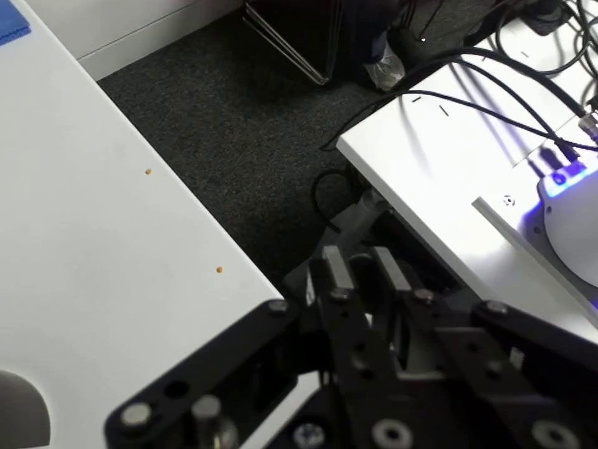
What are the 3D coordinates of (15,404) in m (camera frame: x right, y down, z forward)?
(-0.156, 0.099, 0.240)

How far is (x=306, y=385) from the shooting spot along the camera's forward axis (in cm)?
30.0

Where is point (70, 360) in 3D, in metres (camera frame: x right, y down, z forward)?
(-0.149, 0.089, 0.286)

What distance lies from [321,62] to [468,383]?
1603 mm

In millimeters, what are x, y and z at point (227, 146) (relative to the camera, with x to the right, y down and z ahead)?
(-222, -240, 1383)

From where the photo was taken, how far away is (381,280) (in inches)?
5.82

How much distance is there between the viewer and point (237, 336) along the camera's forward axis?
0.106 metres

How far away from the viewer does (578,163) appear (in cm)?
56.3

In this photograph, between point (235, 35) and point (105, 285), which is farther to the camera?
point (235, 35)

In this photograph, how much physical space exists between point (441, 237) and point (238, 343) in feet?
1.583

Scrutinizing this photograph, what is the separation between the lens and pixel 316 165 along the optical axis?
4.644 feet

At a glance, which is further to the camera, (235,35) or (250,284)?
(235,35)

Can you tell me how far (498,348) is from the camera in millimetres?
102

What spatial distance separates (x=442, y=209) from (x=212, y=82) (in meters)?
1.116

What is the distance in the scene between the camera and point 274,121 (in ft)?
4.783

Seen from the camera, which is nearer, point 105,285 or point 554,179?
point 105,285

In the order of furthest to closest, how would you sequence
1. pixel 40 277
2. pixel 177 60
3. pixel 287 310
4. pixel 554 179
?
pixel 177 60, pixel 554 179, pixel 40 277, pixel 287 310

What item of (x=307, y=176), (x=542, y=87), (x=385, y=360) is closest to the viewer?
(x=385, y=360)

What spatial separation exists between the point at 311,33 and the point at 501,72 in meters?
1.104

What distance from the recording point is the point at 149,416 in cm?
8.1

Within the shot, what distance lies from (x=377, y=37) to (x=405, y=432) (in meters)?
1.424

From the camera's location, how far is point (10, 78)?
36.9 cm

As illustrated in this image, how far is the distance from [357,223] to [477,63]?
286mm
